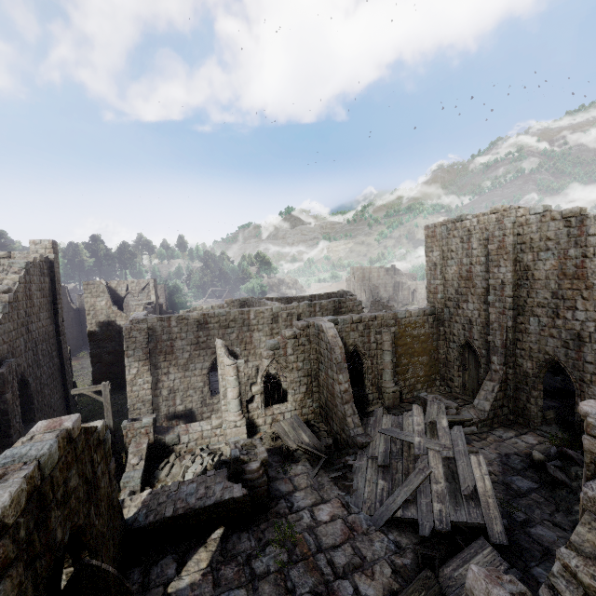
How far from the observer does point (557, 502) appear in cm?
1088

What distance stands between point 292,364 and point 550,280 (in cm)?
1393

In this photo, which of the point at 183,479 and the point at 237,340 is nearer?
the point at 183,479

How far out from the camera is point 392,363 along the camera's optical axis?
1942 cm

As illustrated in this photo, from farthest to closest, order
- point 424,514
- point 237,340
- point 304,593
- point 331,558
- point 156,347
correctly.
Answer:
point 237,340 → point 156,347 → point 424,514 → point 331,558 → point 304,593

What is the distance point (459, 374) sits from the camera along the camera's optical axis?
20.5 m

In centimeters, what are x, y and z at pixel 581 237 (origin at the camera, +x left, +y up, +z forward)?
(-1278, 275, 1343)

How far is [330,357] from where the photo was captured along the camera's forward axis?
15.9 metres

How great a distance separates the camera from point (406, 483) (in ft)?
36.8

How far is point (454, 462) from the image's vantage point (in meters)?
11.5

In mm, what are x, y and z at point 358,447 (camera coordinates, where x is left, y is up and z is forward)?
(-2794, -6846, 13648)

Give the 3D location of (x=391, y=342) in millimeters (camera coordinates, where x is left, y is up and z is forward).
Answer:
(-6080, -2874, 19359)

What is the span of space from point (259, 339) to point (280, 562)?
42.5 ft

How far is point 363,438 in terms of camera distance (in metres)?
14.0

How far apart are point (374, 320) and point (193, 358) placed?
11957mm

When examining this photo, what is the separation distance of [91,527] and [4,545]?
381 centimetres

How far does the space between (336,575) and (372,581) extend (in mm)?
1028

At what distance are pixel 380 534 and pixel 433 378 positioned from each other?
13506 millimetres

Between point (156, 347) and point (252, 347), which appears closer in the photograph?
point (156, 347)

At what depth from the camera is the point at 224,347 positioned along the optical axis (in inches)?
628

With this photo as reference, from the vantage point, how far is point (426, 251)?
21734 millimetres

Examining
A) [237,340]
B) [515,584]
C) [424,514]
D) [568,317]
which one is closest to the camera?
[515,584]
